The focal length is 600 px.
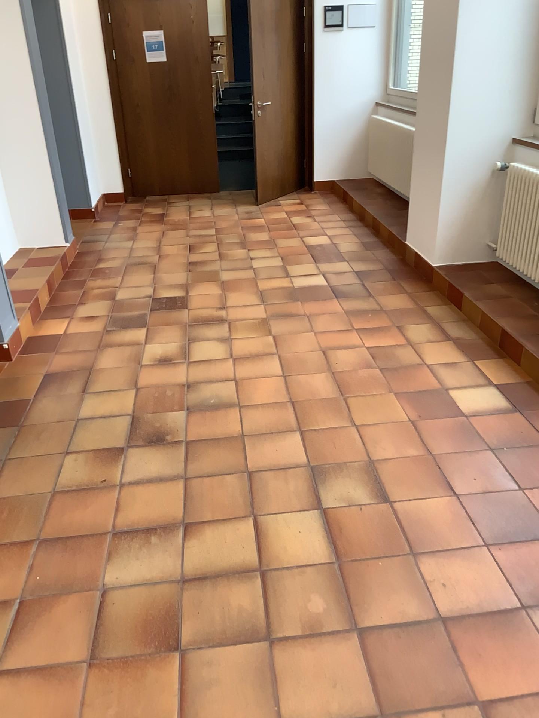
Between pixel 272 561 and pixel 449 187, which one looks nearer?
pixel 272 561

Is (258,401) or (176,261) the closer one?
(258,401)

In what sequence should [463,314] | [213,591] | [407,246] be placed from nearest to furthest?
[213,591]
[463,314]
[407,246]

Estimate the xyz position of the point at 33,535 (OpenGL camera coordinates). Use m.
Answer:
(-0.81, -0.64, -2.07)

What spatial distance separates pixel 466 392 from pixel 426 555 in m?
1.11

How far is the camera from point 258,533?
206cm

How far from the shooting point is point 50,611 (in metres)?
1.78

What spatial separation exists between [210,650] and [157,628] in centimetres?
18

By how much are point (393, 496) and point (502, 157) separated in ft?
8.74

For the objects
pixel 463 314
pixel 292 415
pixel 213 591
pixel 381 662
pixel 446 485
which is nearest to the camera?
pixel 381 662

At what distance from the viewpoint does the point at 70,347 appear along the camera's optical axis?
3434 mm

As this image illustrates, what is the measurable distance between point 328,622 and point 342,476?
673 millimetres

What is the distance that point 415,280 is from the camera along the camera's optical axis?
4.21 meters

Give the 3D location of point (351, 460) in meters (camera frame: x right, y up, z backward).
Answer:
(0.33, -0.44, -2.41)

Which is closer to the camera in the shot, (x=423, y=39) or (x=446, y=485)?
(x=446, y=485)

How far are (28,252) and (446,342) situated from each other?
336cm

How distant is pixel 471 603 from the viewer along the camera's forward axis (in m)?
1.77

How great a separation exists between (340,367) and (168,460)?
3.58ft

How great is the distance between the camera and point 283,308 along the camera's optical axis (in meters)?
3.84

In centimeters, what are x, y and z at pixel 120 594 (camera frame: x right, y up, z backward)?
(-45, -75, -183)

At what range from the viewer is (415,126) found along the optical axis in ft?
14.2

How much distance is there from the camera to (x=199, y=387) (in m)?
2.97

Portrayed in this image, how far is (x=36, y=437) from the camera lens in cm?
262
